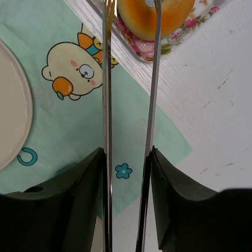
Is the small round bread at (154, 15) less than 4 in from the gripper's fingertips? no
